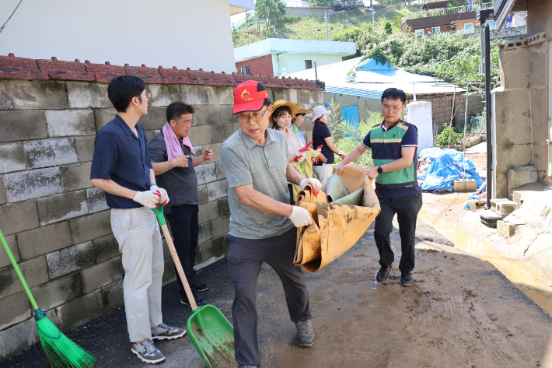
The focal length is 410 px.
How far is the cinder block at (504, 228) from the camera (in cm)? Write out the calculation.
Edges: (496, 229), (515, 229)
Real size: about 27.3 cm
Apparent size = 515 - 496 = 19 px
Depth = focal length * real size / apparent size = 410 * 27.3 / 19 = 589.1 cm
